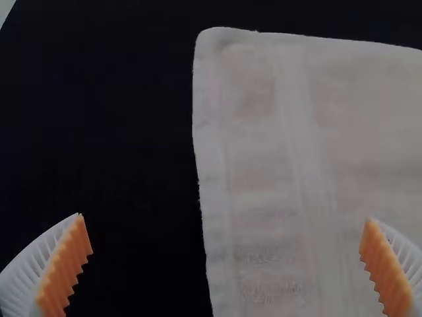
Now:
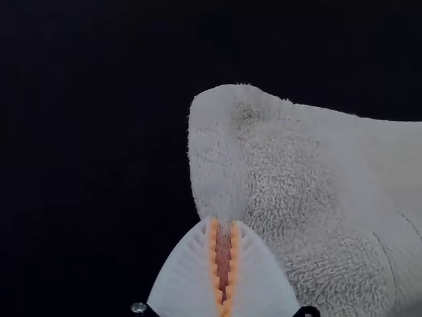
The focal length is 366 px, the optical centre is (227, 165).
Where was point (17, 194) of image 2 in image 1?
[52, 107]
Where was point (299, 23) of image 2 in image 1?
[324, 16]
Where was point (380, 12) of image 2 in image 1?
[398, 22]
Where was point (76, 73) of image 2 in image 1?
[125, 21]
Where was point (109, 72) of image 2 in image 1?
[155, 24]
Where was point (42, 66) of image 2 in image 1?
[95, 11]
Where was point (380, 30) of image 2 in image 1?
[395, 35]
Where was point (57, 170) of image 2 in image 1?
[95, 92]
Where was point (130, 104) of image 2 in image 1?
[171, 51]
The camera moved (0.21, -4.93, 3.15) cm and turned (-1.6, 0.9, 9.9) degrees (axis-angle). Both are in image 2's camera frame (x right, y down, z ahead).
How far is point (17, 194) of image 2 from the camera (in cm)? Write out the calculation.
Same point in image 1: (52, 107)
Lens distortion: too large to triangulate
Depth by eye ≈ 22.1 cm
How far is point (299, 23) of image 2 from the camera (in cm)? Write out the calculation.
Same point in image 1: (324, 16)
Lens distortion: too large to triangulate
Depth by eye ≈ 30.0 cm
